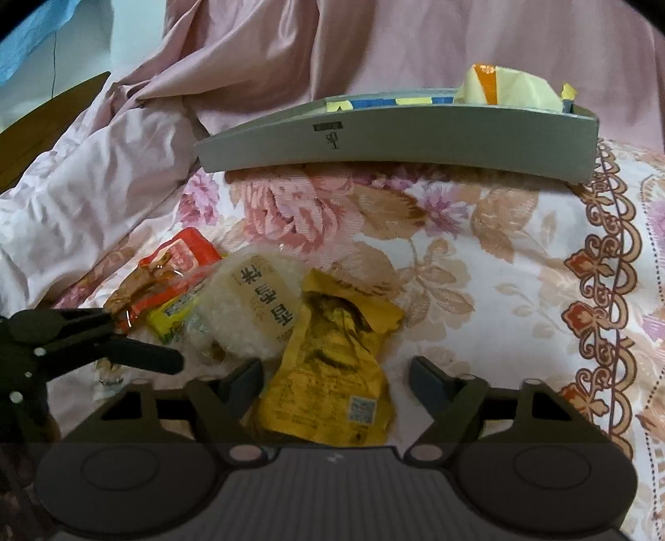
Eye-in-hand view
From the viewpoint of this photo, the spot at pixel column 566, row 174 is 12.2 cm away.
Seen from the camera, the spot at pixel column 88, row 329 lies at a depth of 14.2 cm.
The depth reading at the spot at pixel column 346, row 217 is 24.2 cm.
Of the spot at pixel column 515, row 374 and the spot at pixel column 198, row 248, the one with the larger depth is the spot at pixel column 198, row 248.
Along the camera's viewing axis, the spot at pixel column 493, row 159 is 14.2 cm out.
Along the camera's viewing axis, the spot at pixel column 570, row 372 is 12.3 cm out.
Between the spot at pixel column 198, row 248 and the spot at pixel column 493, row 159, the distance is 25.0 cm.
